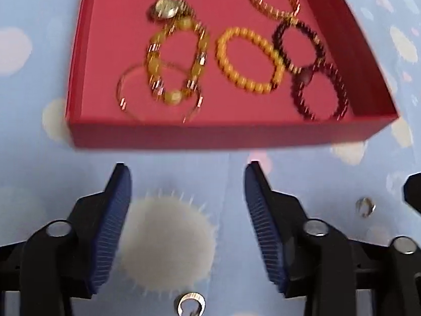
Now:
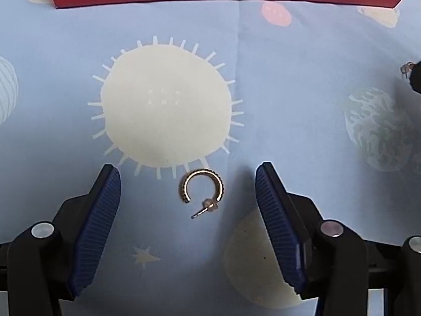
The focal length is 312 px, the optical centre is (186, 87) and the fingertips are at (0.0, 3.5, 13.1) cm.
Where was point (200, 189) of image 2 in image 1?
[189, 306]
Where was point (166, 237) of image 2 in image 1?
out of view
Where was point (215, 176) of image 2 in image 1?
[199, 297]
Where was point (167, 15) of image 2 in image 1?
[170, 169]
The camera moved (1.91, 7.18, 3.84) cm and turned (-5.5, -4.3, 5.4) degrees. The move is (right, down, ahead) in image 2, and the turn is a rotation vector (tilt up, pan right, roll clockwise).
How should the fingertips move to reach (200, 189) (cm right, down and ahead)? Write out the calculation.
Same point in image 1: (189, 306)
Lens distortion: too large to triangulate
Depth ≈ 12.6 cm
Right of the camera ≈ 0.6 cm
Down from the camera ≈ 4.3 cm
Offset = (right, down, depth) - fingertips = (0.6, 4.3, 12.6) - (0.0, 3.5, 13.1) = (0.6, 0.8, -0.5) cm
Between the fingers? yes
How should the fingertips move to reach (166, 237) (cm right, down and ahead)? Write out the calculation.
Same point in image 1: out of view, so can't triangulate
Depth ≈ 11.4 cm
Right of the camera ≈ -0.8 cm
Down from the camera ≈ 6.0 cm
Offset = (right, down, depth) - fingertips = (-0.8, 6.0, 11.4) - (0.0, 3.5, 13.1) = (-0.8, 2.5, -1.7) cm
Between the fingers? no
